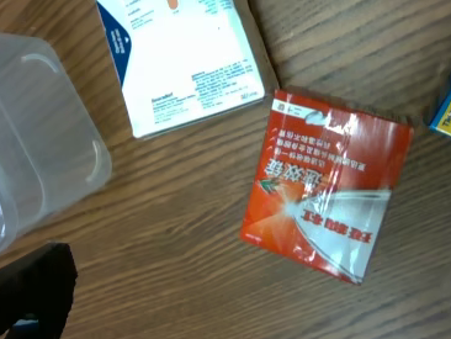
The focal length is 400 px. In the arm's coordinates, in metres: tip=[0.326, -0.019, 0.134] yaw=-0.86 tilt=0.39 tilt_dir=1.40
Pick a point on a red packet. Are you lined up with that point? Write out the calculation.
Red packet: at (334, 149)
Going straight down, the gripper lands at: (316, 158)
Error right in the image ≈ 0.010 m
Error up in the image ≈ 0.005 m
Image right, in the arm's axes = (cos(yaw), sin(yaw)) = (cos(-0.86), sin(-0.86)) = (0.652, -0.758)
Image up, in the arm's axes = (-sin(yaw), cos(yaw)) = (0.758, 0.652)
Move = error right · image right + error up · image up = 0.010 · (0.652, -0.758) + 0.005 · (0.758, 0.652) = (0.010, -0.004) m
Goal = tip + move = (0.326, -0.019) + (0.010, -0.004) = (0.336, -0.023) m
Distance to move = √(0.010² + (-0.004)²) = 0.011 m
Lined up (within 0.02 m)? 0.011 < 0.02, so yes
